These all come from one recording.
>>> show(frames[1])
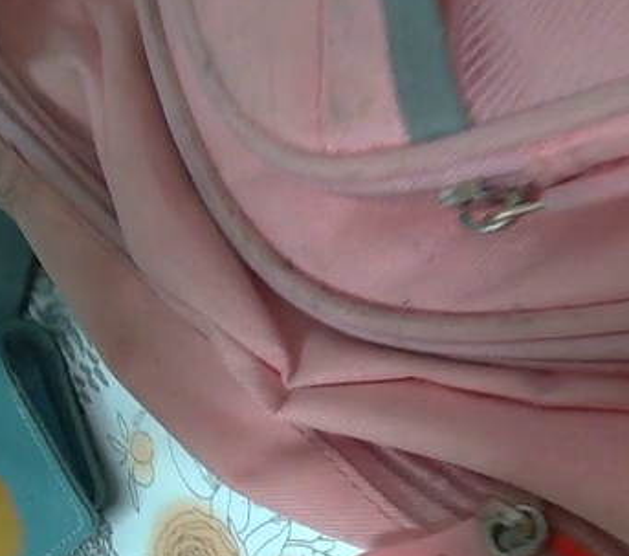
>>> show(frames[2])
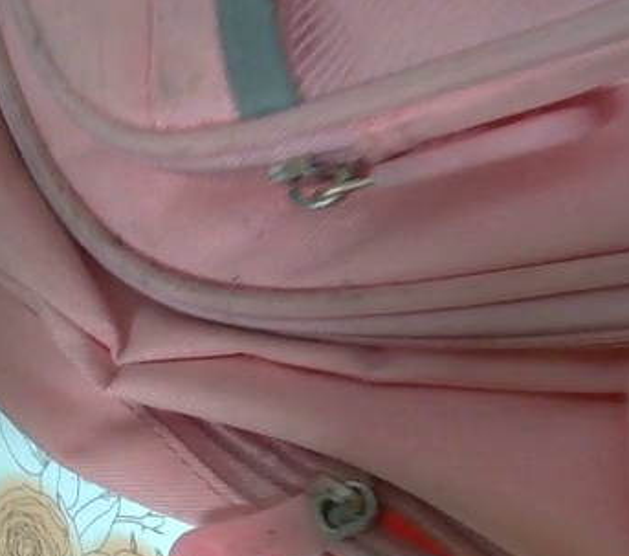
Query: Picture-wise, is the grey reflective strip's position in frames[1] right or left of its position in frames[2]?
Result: right
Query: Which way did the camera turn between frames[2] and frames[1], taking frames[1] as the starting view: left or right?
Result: right
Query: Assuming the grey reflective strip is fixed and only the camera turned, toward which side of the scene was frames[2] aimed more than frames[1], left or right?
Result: right
